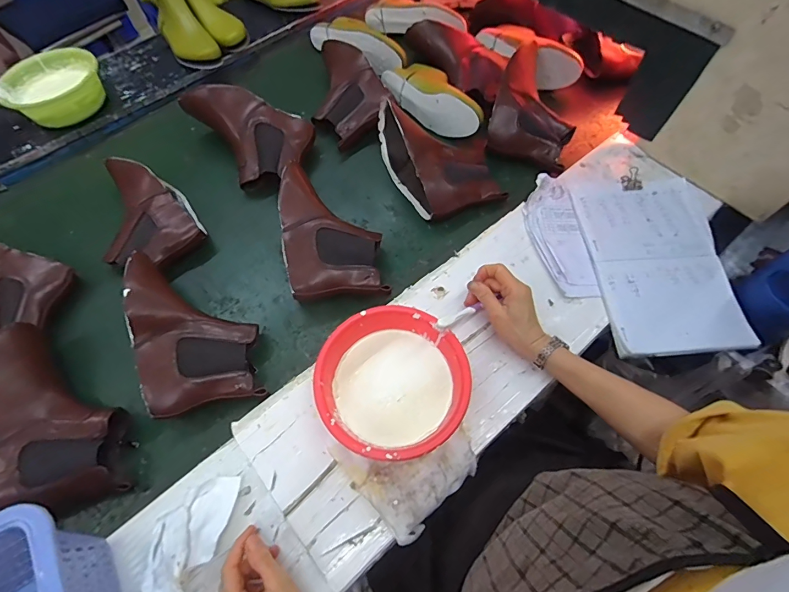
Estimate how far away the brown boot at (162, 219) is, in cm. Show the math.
Edges: (121, 157), (121, 267)
True size ~ 19.5 cm
Size in pixels = 267 - 157 = 110 px
Focal length ~ 400 px
Depth = focal length * true size / size in pixels = 400 * 19.5 / 110 = 70.9 cm
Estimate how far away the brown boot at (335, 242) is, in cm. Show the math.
Edges: (300, 164), (300, 301)
True size ~ 23.0 cm
Size in pixels = 301 - 164 = 137 px
Depth = focal length * true size / size in pixels = 400 * 23.0 / 137 = 67.2 cm
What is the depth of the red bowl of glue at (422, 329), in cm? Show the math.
Edges: (312, 381), (472, 381)
True size ~ 21.2 cm
Size in pixels = 472 - 312 = 160 px
Depth = focal length * true size / size in pixels = 400 * 21.2 / 160 = 53.0 cm
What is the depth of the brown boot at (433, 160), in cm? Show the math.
Edges: (390, 98), (439, 220)
True size ~ 24.8 cm
Size in pixels = sqrt((439 - 390)**2 + (220 - 98)**2) = 131 px
Depth = focal length * true size / size in pixels = 400 * 24.8 / 131 = 75.7 cm
